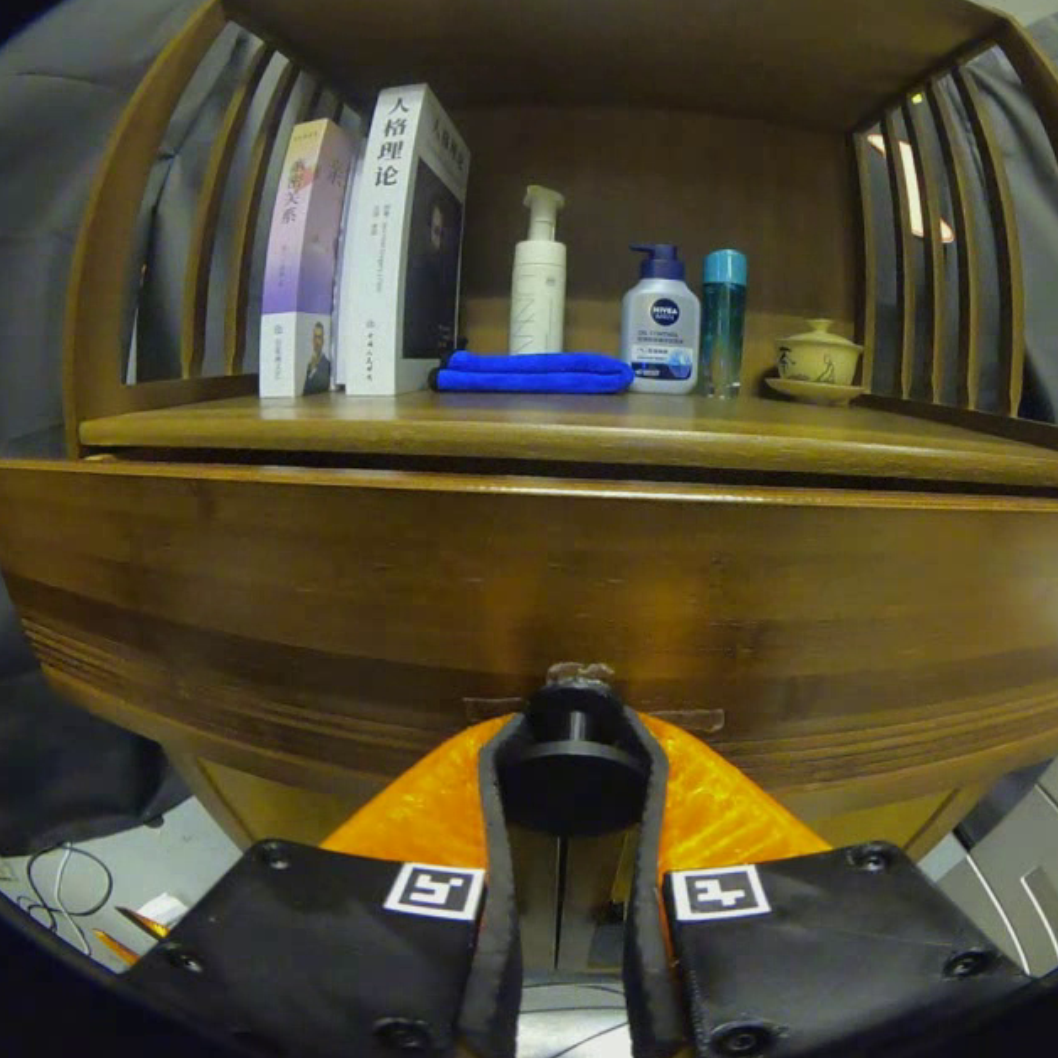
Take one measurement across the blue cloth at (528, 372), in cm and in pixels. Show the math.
True size ≈ 13.4 cm
Opposite edges: (437, 371), (632, 374)
Size in pixels = √((632 − 437)² + (374 − 371)²) = 195 px
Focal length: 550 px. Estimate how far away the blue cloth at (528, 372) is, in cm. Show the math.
Distance from the camera = focal length × true size ÷ size in pixels = 550 × 13.4 ÷ 195 = 37.8 cm
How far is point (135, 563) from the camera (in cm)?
14.6
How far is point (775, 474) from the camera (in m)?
0.19
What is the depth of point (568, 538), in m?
0.14
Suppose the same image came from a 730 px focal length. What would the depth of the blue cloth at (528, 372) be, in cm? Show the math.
Distance from the camera = focal length × true size ÷ size in pixels = 730 × 13.4 ÷ 195 = 50.2 cm
